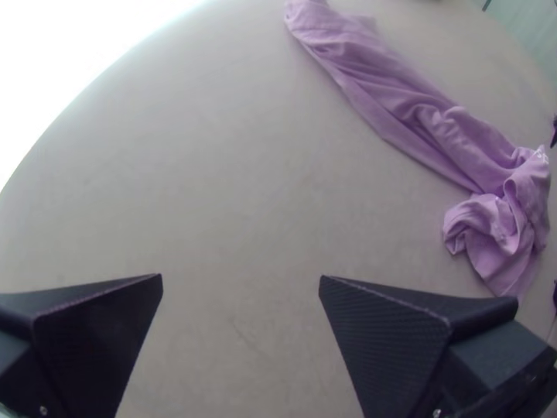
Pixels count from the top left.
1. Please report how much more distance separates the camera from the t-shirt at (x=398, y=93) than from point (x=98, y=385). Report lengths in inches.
7.7
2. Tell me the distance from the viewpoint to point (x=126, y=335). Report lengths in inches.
2.7
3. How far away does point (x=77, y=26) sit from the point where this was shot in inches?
10.5
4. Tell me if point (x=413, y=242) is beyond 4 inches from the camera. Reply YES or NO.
YES.
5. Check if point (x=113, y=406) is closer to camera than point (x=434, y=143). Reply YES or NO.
YES.
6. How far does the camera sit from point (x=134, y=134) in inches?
9.7
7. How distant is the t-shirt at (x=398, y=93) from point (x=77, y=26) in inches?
19.0
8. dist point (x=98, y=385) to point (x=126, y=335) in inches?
0.8
